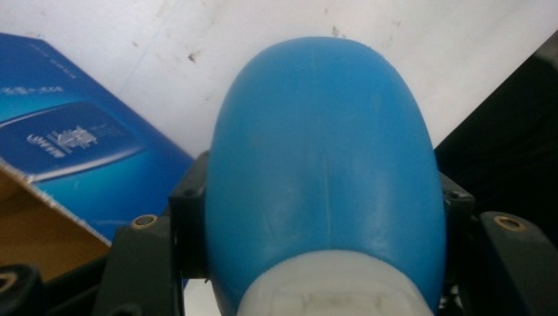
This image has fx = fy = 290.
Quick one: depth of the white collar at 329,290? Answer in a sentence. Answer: The estimated depth of the white collar at 329,290 from the camera is 5.3 cm.
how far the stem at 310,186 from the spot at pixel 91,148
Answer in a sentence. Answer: I don't see a stem.
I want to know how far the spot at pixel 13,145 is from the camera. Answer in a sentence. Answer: Along the camera's viewing axis, the spot at pixel 13,145 is 16.6 cm out.
